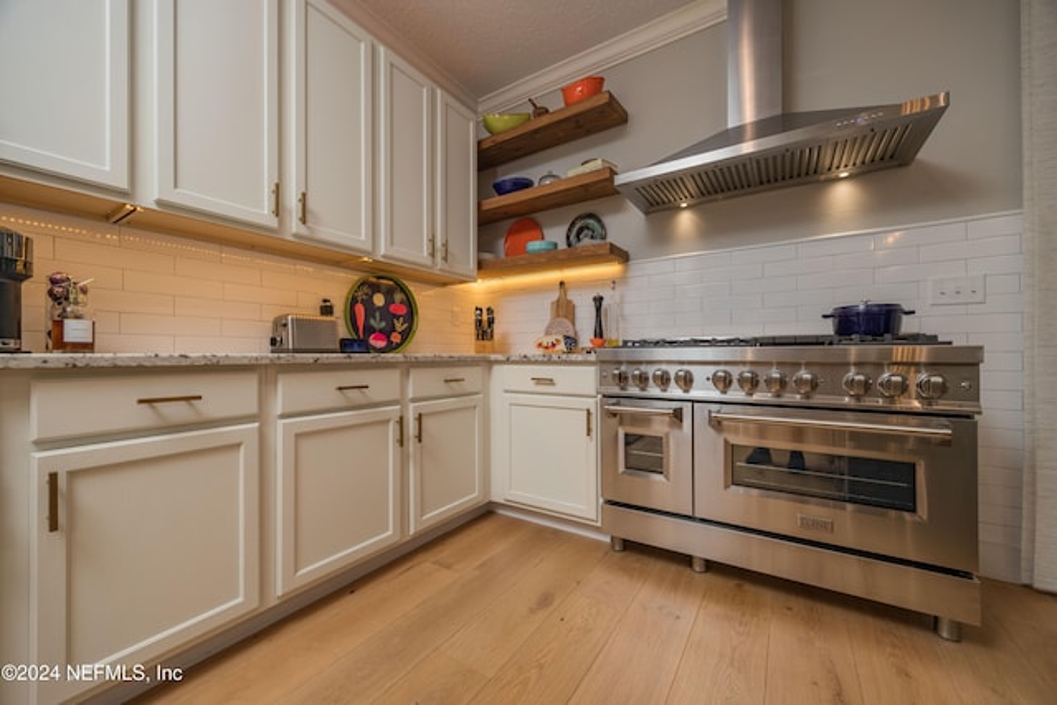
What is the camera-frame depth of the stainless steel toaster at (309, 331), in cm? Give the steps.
Edges: (270, 334), (339, 334)
Physical size across the line of sight ≈ 28.4 cm
Size in the image = 339 - 270 = 69 px
Focal length ≈ 410 px
Depth = focal length * physical size / size in the image = 410 * 28.4 / 69 = 168.8 cm
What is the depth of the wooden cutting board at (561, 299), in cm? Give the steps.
Edges: (564, 280), (562, 318)
Physical size across the line of sight ≈ 23.0 cm
Size in the image = sqrt((564 - 562)^2 + (318 - 280)^2) = 38 px
Depth = focal length * physical size / size in the image = 410 * 23.0 / 38 = 248.2 cm
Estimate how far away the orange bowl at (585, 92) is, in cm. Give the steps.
Edges: (562, 98), (604, 80)
Physical size across the line of sight ≈ 25.2 cm
Size in the image = sqrt((604 - 562)^2 + (98 - 80)^2) = 46 px
Depth = focal length * physical size / size in the image = 410 * 25.2 / 46 = 224.6 cm
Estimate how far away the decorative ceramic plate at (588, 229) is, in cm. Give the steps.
Edges: (565, 232), (607, 232)
Physical size across the line of sight ≈ 25.1 cm
Size in the image = 607 - 565 = 42 px
Depth = focal length * physical size / size in the image = 410 * 25.1 / 42 = 245.0 cm
